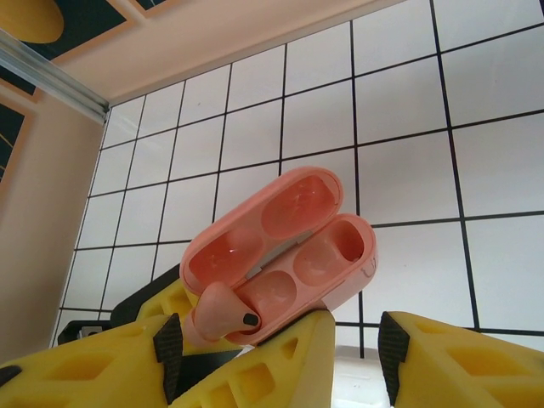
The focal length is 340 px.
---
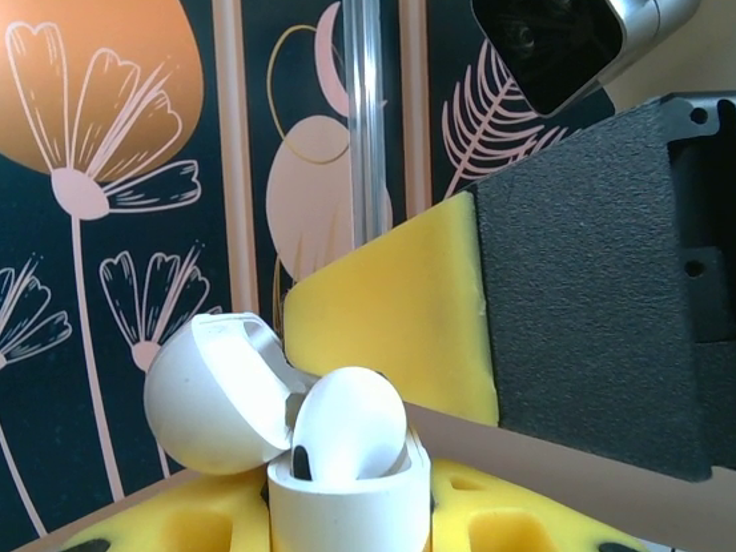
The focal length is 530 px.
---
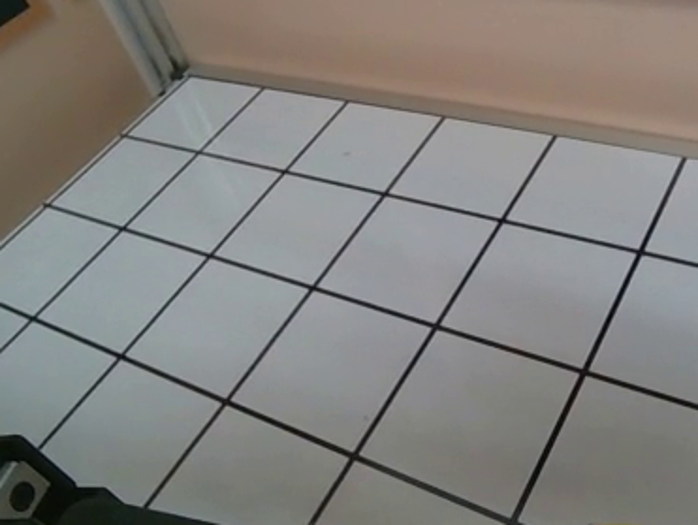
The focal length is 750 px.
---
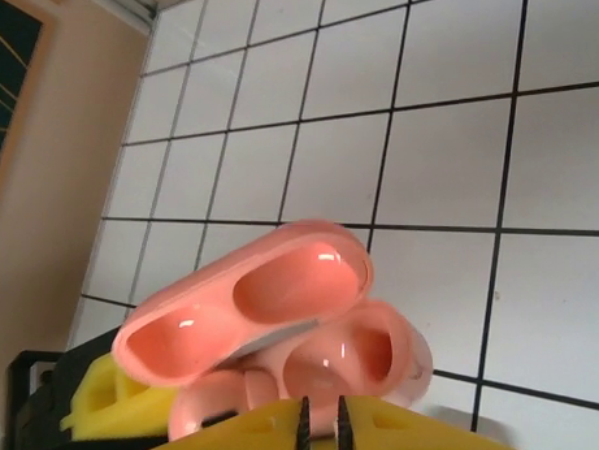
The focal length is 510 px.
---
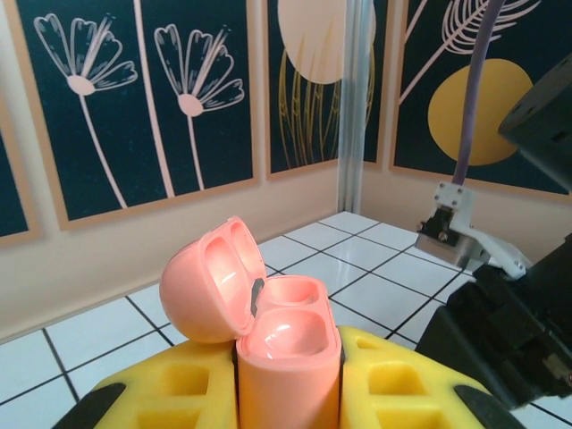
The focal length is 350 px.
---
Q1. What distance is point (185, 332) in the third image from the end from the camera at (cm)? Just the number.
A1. 53.2

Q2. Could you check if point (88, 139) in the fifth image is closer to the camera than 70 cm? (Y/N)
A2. Y

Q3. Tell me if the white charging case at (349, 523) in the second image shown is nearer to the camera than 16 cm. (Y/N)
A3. Y

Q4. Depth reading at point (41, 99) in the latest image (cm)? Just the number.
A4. 40.3

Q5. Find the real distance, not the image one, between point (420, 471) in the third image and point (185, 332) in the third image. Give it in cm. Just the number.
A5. 21.0

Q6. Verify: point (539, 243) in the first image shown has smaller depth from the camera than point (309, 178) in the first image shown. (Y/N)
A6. N

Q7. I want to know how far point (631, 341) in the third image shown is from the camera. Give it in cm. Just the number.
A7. 42.2

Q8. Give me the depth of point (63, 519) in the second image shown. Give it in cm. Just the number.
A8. 45.2

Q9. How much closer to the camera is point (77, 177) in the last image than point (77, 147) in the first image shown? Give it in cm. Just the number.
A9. 24.5

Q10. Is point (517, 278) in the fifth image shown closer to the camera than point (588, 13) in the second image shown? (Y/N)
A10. N

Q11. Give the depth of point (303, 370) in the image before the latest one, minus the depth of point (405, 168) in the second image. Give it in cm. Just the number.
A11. -68.8

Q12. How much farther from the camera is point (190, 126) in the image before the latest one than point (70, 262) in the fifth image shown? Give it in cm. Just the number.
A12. 13.1

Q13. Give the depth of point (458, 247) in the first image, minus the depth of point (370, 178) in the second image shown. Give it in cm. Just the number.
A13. -49.6

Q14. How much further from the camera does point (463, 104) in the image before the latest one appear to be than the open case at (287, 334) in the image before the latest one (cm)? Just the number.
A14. 27.6

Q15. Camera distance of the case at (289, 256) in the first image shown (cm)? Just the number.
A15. 11.4

